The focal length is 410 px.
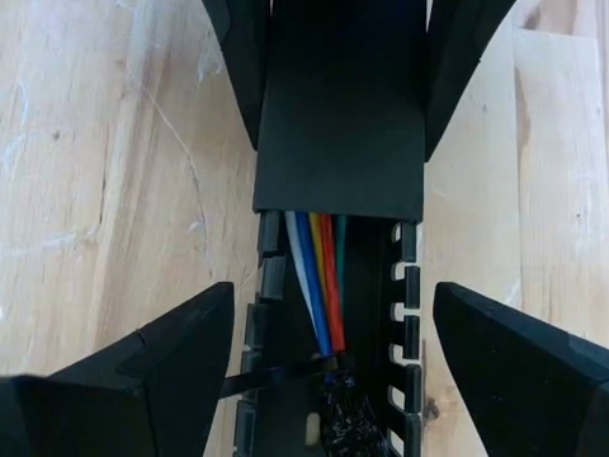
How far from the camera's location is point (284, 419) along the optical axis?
0.136 meters

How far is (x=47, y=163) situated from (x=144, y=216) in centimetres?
4.5

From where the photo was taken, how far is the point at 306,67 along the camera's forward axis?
0.424 feet

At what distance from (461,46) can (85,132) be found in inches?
5.66

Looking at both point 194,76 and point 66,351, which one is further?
point 194,76

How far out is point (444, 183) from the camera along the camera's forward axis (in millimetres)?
184

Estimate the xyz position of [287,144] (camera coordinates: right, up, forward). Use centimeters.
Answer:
(-0.5, 2.6, 12.5)

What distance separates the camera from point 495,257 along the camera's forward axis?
0.182m

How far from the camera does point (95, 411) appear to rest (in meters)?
0.044

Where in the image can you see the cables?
(312, 272)

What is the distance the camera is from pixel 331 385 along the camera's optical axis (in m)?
0.136

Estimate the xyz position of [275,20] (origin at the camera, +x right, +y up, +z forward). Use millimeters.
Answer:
(-9, 66, 131)

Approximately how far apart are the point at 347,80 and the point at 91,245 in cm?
11.5

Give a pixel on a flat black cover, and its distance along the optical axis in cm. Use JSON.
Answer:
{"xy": [341, 116], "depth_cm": 12.7}

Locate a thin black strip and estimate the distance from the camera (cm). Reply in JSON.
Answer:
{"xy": [260, 376], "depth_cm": 11.6}

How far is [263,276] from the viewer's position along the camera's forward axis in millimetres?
123

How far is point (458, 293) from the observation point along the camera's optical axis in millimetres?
96

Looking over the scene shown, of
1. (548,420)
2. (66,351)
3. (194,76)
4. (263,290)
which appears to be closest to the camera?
(548,420)

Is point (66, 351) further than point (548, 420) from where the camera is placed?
Yes
